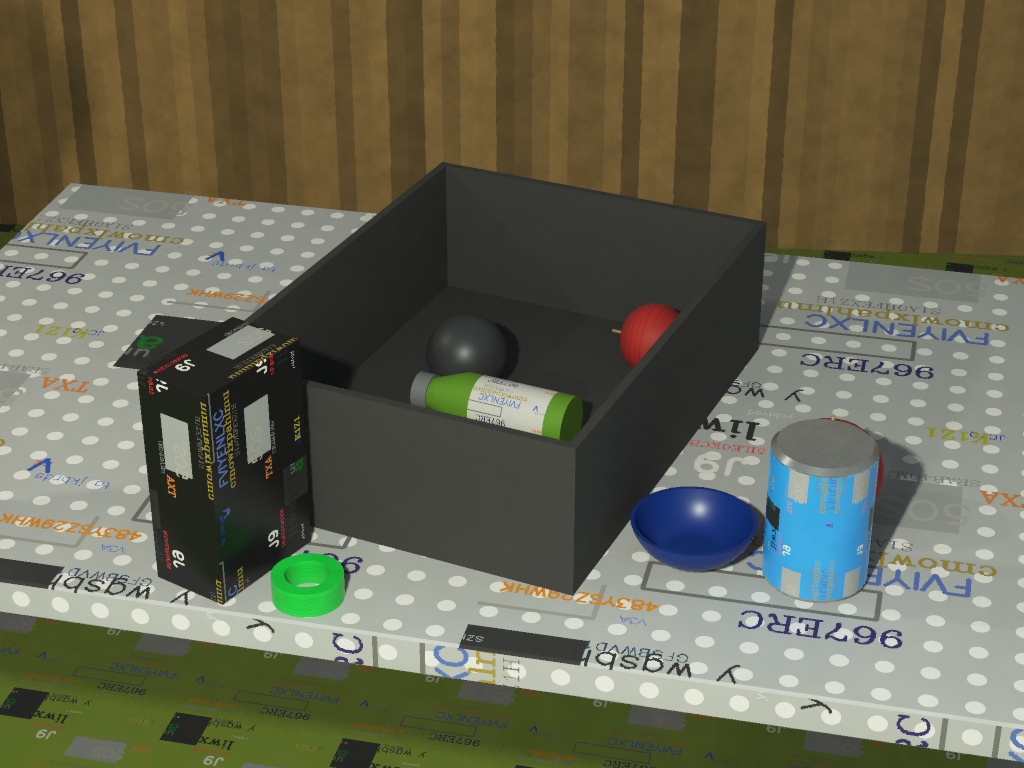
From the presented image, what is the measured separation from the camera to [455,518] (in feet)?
4.719

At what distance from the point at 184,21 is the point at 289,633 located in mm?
2742

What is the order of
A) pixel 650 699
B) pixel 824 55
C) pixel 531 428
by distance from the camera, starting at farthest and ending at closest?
pixel 824 55, pixel 531 428, pixel 650 699

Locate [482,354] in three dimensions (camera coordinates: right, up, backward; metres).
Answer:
(-0.024, 0.024, -1.628)

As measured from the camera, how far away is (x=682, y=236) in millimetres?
1714

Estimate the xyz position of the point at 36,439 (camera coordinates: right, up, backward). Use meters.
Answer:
(-0.376, -0.044, -1.610)

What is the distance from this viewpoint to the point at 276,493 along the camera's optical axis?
143.0 centimetres

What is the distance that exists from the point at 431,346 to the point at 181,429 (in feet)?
1.076

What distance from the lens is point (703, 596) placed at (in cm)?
142.4

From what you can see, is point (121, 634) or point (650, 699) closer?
point (650, 699)

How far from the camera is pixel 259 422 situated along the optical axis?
1390mm

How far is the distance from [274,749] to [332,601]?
4.558 ft

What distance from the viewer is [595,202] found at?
173.6cm

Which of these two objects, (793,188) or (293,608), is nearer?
(293,608)

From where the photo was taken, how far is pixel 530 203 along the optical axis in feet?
5.787

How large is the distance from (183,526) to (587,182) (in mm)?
2731

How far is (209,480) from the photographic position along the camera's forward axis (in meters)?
1.365
